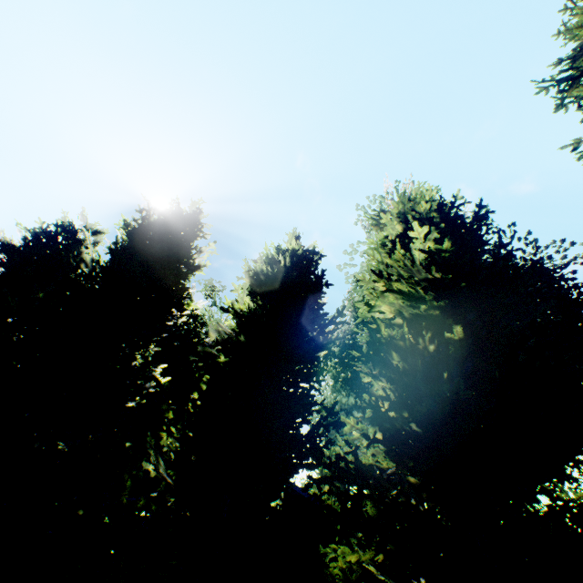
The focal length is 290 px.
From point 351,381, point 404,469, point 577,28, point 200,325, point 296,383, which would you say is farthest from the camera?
point 200,325

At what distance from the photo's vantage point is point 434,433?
237 inches

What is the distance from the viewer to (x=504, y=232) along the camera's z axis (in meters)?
21.9

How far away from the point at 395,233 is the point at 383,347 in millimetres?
4318

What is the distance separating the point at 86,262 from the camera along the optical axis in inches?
353

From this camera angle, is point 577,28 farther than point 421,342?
Yes

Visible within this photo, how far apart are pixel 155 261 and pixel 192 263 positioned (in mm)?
1814

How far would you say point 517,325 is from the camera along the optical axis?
25.2 ft

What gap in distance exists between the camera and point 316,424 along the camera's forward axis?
665 cm

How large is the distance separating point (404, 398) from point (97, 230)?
13611mm

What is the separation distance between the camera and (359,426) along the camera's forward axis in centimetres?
827

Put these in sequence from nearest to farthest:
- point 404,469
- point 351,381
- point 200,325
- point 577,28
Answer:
point 404,469
point 577,28
point 351,381
point 200,325

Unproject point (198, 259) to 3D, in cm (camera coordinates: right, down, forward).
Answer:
(-390, -135, 1216)

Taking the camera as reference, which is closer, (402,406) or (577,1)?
(402,406)

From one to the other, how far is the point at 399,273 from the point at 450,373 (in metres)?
3.41

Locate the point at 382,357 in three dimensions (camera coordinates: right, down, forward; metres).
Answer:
(2.16, 1.57, 6.94)

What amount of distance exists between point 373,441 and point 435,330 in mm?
3006

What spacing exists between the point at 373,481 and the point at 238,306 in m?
5.28

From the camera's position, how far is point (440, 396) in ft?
19.4

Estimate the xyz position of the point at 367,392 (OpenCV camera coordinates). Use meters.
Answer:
(4.42, 5.85, 16.94)

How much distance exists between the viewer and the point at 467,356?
20.3ft

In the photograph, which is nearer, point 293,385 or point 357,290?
point 293,385

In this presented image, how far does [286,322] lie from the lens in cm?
777
